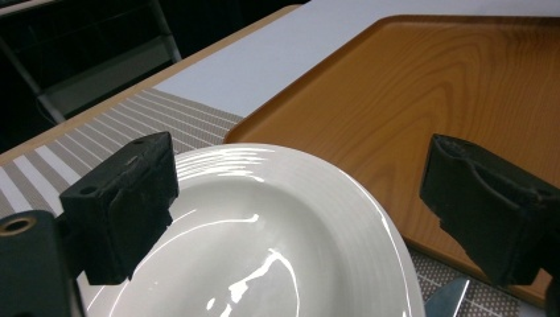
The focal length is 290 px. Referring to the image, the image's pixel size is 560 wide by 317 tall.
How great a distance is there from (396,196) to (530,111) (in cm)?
14.9

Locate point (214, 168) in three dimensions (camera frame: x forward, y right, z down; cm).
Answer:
(20.8, -4.7, 0.7)

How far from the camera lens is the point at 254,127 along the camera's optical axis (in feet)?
0.931

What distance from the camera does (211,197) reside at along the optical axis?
0.658ft

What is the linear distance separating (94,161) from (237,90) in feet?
0.592

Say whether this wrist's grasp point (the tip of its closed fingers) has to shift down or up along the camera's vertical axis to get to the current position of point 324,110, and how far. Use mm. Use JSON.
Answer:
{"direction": "up", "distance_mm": 51}

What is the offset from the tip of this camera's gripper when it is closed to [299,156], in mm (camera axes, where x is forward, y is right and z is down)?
(82, 3, -3)

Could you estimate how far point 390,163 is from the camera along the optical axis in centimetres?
21.6

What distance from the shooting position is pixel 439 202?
0.086 metres

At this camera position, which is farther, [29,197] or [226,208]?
[29,197]

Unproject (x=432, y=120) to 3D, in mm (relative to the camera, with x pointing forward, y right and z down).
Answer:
(246, 131, -33)

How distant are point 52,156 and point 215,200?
249 millimetres

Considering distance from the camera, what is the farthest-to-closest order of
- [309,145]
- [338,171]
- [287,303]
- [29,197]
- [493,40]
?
[493,40] > [29,197] > [309,145] > [338,171] > [287,303]

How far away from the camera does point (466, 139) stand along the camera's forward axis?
222mm

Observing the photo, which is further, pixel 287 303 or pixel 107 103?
pixel 107 103

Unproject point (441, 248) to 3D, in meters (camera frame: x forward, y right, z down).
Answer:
(0.157, 0.089, 0.050)

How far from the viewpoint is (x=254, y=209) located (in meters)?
0.192

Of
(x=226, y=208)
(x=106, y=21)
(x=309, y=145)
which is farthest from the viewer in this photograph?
(x=106, y=21)

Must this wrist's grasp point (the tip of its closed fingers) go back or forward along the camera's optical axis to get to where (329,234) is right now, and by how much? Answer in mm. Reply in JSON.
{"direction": "forward", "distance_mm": 43}

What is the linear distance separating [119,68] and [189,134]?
166.8 centimetres

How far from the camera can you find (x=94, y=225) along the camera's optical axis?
0.210ft

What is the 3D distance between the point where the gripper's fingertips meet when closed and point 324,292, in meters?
0.075

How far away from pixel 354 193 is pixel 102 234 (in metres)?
0.128

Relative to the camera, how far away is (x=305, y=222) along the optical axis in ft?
0.555

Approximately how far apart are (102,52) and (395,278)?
191.9 cm

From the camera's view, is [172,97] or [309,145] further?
[172,97]

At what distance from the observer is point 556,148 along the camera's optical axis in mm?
199
